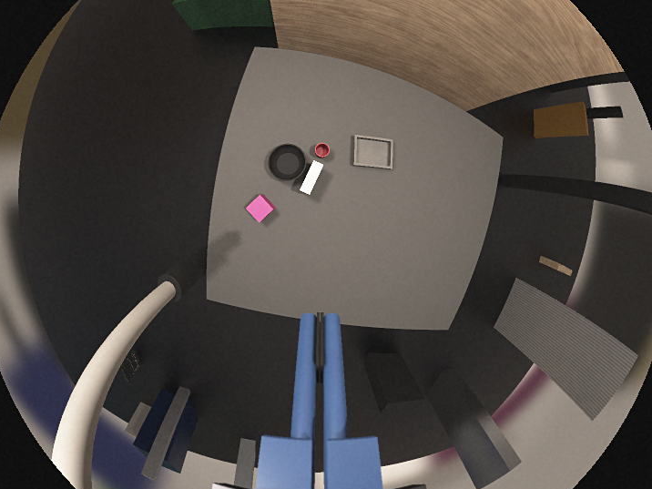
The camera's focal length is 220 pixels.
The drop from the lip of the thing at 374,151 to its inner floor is 0.6 inches.
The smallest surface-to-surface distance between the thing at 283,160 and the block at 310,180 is 0.4 inches.
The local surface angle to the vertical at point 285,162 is 90°.
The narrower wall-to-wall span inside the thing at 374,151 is 2.4 inches.
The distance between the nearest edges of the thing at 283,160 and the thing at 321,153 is 0.9 inches.
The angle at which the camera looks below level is 74°.
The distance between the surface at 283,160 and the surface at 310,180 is 3.8 inches.
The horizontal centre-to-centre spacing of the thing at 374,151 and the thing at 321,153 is 4.7 inches.
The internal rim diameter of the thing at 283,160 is 3.1 inches.
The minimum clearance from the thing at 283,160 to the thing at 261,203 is 1.9 inches.
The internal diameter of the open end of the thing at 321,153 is 1.1 inches.
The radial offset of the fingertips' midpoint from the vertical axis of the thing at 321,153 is 6.7 inches.
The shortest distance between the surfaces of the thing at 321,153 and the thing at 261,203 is 5.8 inches.
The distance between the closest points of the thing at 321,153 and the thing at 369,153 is 2.3 inches.
